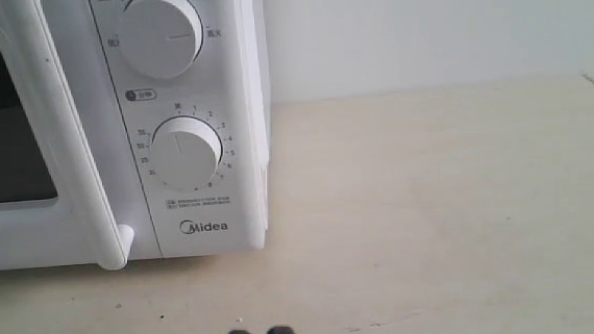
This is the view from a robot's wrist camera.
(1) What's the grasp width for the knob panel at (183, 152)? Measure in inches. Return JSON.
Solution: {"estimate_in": 1.8}
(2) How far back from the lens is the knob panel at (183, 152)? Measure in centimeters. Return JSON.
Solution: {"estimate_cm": 32.8}
